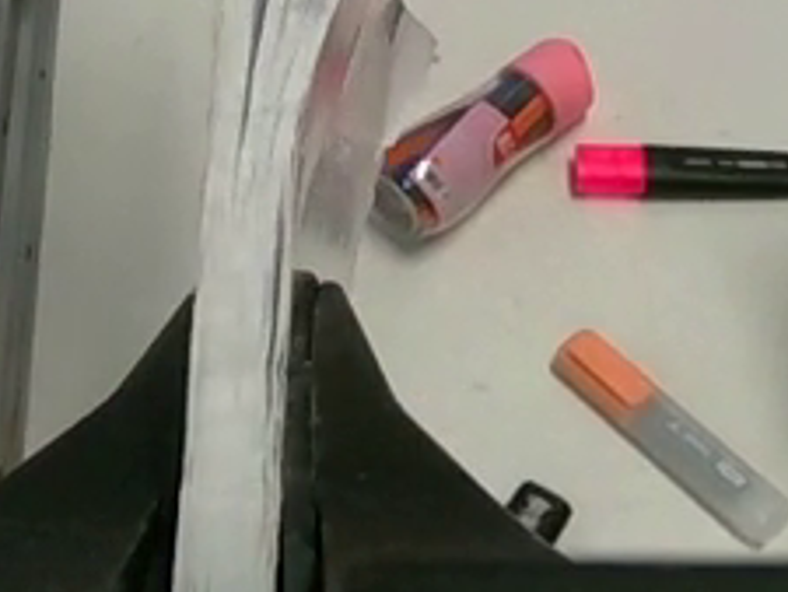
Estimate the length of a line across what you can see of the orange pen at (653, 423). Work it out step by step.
Actual size ≈ 11.5 cm
Opposite edges: (564, 345), (777, 532)
Size in pixels = √((777 − 564)² + (532 − 345)²) = 283 px
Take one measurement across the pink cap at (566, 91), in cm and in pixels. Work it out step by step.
Actual size ≈ 4.3 cm
Opposite edges: (537, 44), (583, 118)
Size in pixels = √((583 − 537)² + (118 − 44)²) = 87 px
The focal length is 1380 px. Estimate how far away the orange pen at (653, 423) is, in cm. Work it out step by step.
Distance = focal length × actual size ÷ size in pixels = 1380 × 11.5 ÷ 283 = 56.1 cm
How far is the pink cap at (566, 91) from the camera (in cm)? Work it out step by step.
Distance = focal length × actual size ÷ size in pixels = 1380 × 4.3 ÷ 87 = 68.2 cm
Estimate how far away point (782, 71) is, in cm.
71.5
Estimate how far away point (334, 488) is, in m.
0.090
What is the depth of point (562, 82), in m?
0.675
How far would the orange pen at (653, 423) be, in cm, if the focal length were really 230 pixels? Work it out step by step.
Distance = focal length × actual size ÷ size in pixels = 230 × 11.5 ÷ 283 = 9.3 cm
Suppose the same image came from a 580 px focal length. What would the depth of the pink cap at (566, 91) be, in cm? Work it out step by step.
Distance = focal length × actual size ÷ size in pixels = 580 × 4.3 ÷ 87 = 28.7 cm
